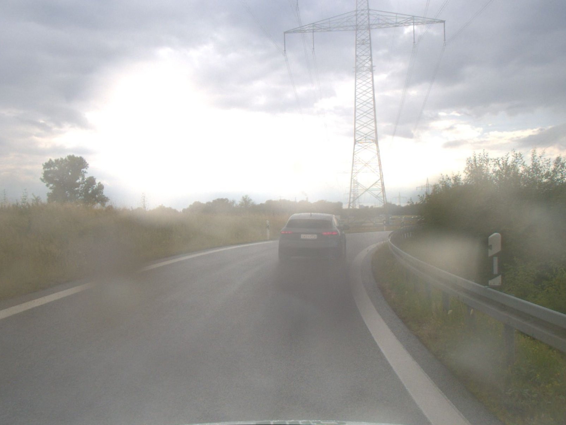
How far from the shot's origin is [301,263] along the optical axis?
14.4 metres

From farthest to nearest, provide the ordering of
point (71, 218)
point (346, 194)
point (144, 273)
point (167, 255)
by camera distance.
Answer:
point (71, 218), point (167, 255), point (346, 194), point (144, 273)

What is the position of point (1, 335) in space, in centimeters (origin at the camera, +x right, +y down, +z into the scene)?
(-327, 136, 658)

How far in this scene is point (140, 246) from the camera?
998 inches

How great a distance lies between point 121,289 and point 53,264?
8.24 metres

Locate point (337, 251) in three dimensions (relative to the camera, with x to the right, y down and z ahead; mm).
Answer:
(1360, 933, 14376)

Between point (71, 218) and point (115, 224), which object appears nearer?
point (71, 218)

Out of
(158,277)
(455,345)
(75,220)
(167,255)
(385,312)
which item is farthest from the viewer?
(75,220)

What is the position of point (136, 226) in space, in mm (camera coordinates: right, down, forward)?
(-7275, 681, 28250)

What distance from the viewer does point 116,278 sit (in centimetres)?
1221

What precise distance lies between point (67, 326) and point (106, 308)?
1.46 meters

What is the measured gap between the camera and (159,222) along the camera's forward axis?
101ft

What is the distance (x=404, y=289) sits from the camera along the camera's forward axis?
10121 millimetres

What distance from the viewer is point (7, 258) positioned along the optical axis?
16.6m

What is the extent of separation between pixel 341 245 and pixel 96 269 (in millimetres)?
6233

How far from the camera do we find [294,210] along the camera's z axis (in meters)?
14.5

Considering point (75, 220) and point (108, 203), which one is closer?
point (75, 220)

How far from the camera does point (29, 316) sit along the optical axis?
26.5ft

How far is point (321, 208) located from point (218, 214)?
29489 mm

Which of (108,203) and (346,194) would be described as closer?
(346,194)

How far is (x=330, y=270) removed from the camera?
14.4 meters

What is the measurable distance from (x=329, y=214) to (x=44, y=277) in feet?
23.3

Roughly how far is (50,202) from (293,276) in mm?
19200
